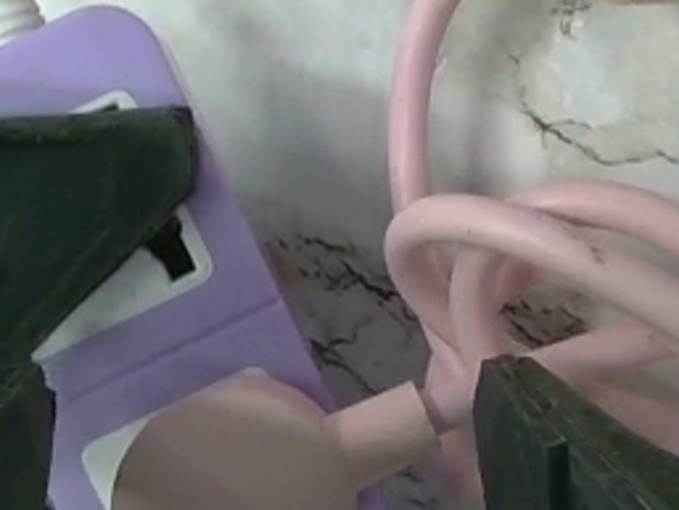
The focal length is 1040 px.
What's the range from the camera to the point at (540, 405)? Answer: 12.1 cm
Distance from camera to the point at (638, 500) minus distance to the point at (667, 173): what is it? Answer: -8.8 cm
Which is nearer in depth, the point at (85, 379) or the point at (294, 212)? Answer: the point at (85, 379)
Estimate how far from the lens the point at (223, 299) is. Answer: 16.7 cm
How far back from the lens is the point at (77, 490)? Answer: 16.8 cm
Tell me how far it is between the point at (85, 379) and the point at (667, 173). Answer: 10.4 cm
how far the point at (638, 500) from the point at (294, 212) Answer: 14.4 cm
